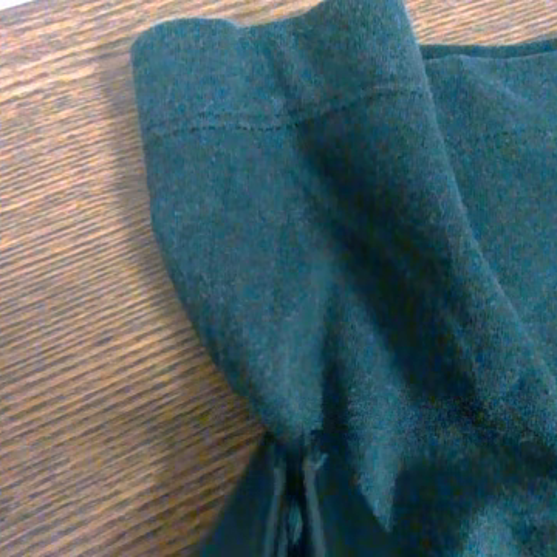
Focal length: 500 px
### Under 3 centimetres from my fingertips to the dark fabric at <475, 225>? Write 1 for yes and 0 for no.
0

